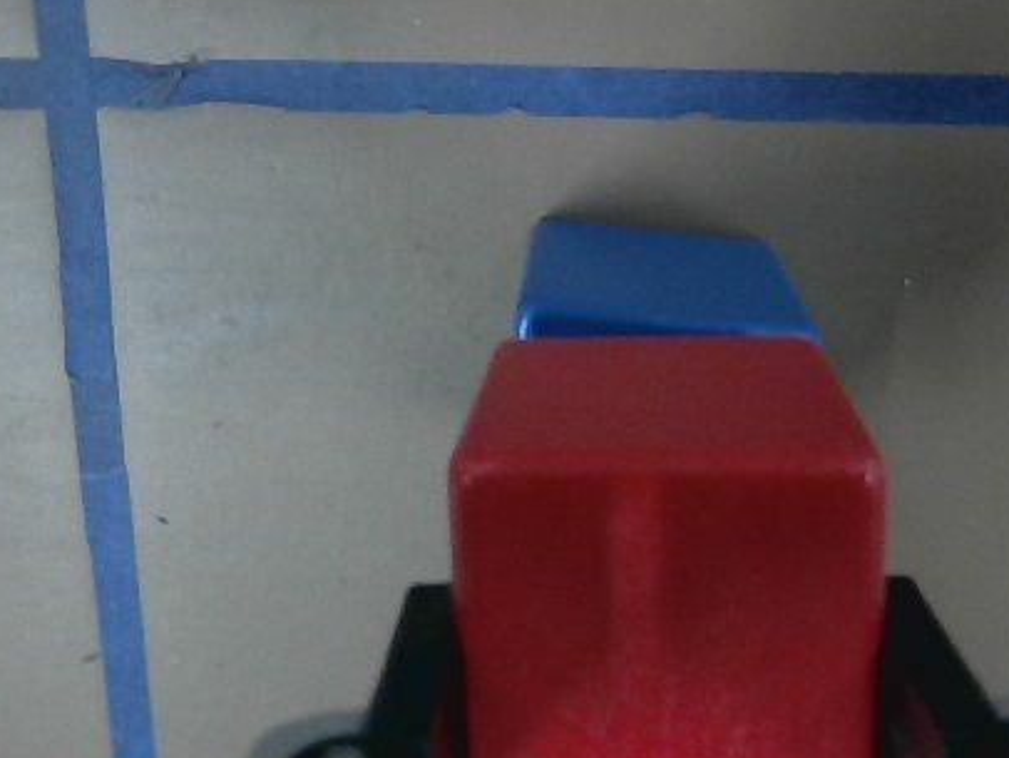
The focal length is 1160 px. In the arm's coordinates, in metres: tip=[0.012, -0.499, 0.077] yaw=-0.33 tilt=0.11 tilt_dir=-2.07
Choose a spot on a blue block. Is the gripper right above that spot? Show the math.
Blue block: at (654, 282)
Going straight down, the gripper lands at: (656, 642)
Error right in the image ≈ 0.003 m
Error up in the image ≈ 0.037 m
Image right, in the arm's axes = (cos(yaw), sin(yaw)) = (cos(-0.33), sin(-0.33)) = (0.946, -0.324)
Image up, in the arm's axes = (-sin(yaw), cos(yaw)) = (0.324, 0.946)
Move = error right × image right + error up × image up = 0.003 × (0.946, -0.324) + 0.037 × (0.324, 0.946) = (0.015, 0.034) m
Goal = tip + move = (0.012, -0.499) + (0.015, 0.034) = (0.027, -0.465) m
Length of the move = √(0.015² + 0.034²) = 0.037 m
Lined up (within 0.02 m)? 0.037 ≥ 0.02, so no
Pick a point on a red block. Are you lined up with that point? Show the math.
Red block: at (664, 602)
Going straight down, the gripper lands at: (656, 642)
Error right in the image ≈ 0.000 m
Error up in the image ≈ 0.018 m
Image right, in the arm's axes = (cos(yaw), sin(yaw)) = (cos(-0.33), sin(-0.33)) = (0.946, -0.324)
Image up, in the arm's axes = (-sin(yaw), cos(yaw)) = (0.324, 0.946)
Move = error right × image right + error up × image up = 0.000 × (0.946, -0.324) + 0.018 × (0.324, 0.946) = (0.006, 0.017) m
Goal = tip + move = (0.012, -0.499) + (0.006, 0.017) = (0.018, -0.482) m
Length of the move = √(0.006² + 0.017²) = 0.018 m
Lined up (within 0.02 m)? 0.018 < 0.02, so yes
